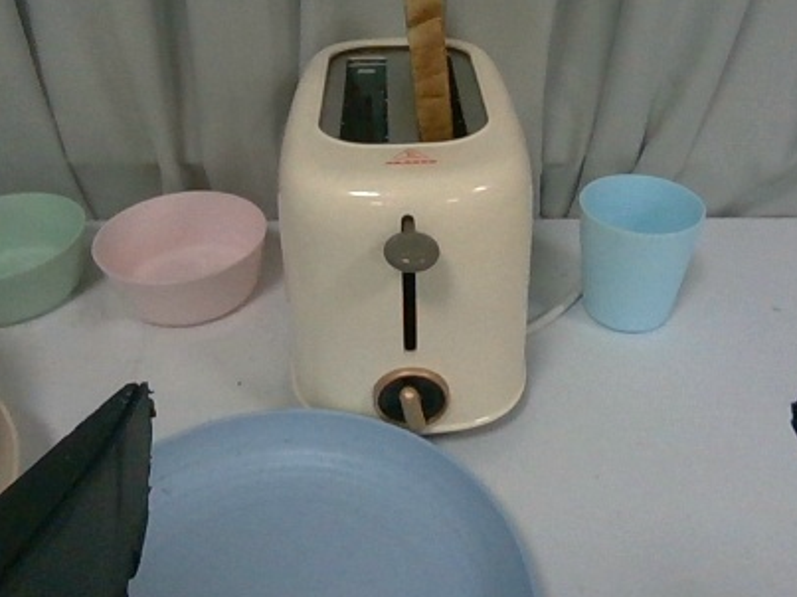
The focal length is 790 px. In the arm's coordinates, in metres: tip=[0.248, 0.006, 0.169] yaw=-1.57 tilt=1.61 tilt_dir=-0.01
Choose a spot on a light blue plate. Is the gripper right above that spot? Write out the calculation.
Light blue plate: pixel (321, 546)
Spot straight below the gripper: below the image
Gap right in the image ≈ -0.042 m
Gap up in the image ≈ 0.177 m
Image right, in the arm's axes = (cos(yaw), sin(yaw)) = (cos(-1.57), sin(-1.57)) = (0.001, -1.000)
Image up, in the arm's axes = (-sin(yaw), cos(yaw)) = (1.000, 0.001)
Move = gap right × image right + gap up × image up = -0.042 × (0.001, -1.000) + 0.177 × (1.000, 0.001) = (0.177, 0.042) m
New position = tip + move = (0.248, 0.006) + (0.177, 0.042) = (0.425, 0.048) m
Distance to move = √(0.177² + 0.042²) = 0.182 m
Lined up (within 0.02 m)? 0.182 ≥ 0.02, so no
